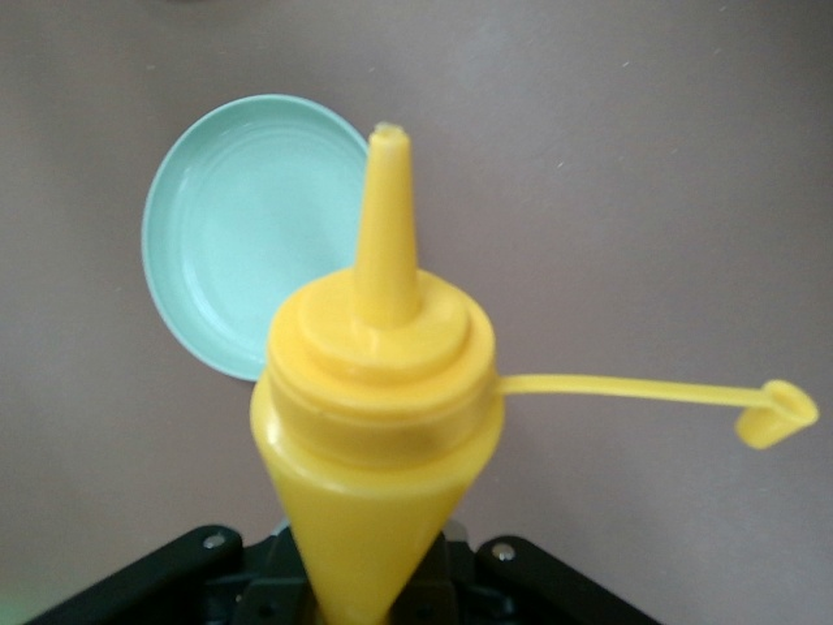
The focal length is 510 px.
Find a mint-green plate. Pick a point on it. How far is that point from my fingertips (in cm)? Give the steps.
Where the fingertips would meet: pixel (386, 498), depth ≈ 16.4 cm
Mint-green plate: pixel (253, 207), depth ≈ 37.3 cm
Ahead = object depth − fingertip depth = 37.3 − 16.4 = 20.9 cm
Right of the fingertips ≈ -11.3 cm
Down from the fingertips ≈ -13.9 cm
Total distance = √(ahead² + right² + down²) = √(20.9² + (-11.3)² + (-13.9)²) = 27.5 cm
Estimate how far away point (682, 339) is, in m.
0.311
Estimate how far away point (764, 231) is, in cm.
29.7
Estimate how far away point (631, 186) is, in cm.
31.4
